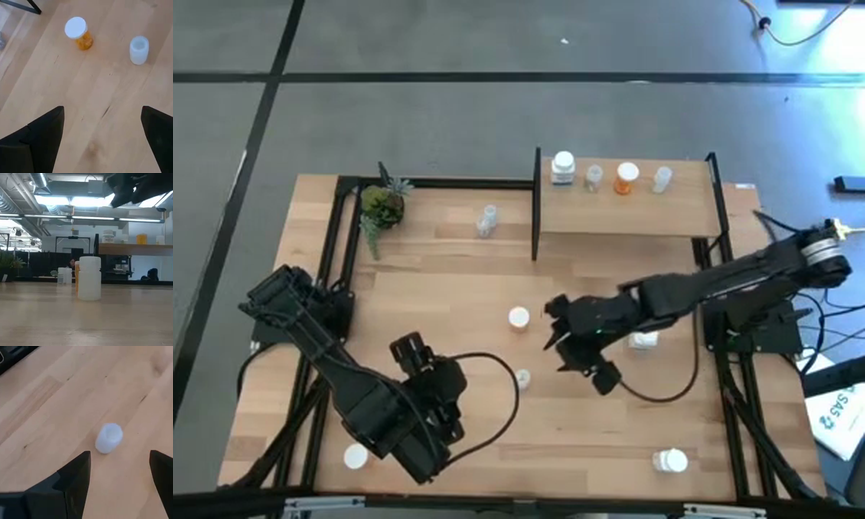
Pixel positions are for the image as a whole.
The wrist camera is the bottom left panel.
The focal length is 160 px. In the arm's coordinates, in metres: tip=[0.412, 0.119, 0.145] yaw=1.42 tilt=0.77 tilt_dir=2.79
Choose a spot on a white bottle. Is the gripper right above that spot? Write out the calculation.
White bottle: at (109, 438)
Spot straight below the gripper: (95, 478)
Offset right in the picture ≈ 0.009 m
Offset up in the picture ≈ 0.047 m
Picture right, in the arm's axes = (cos(yaw), sin(yaw)) = (cos(1.42), sin(1.42)) = (0.150, 0.989)
Picture up, in the arm's axes = (-sin(yaw), cos(yaw)) = (-0.989, 0.150)
Move = offset right * picture right + offset up * picture up = 0.009 * (0.150, 0.989) + 0.047 * (-0.989, 0.150) = (-0.045, 0.016) m
New position = tip + move = (0.412, 0.119) + (-0.045, 0.016) = (0.367, 0.135) m
Distance to move = sqrt((-0.045)^2 + 0.016^2) = 0.048 m
Lined up (within 0.02 m)? 0.048 >= 0.02, so no
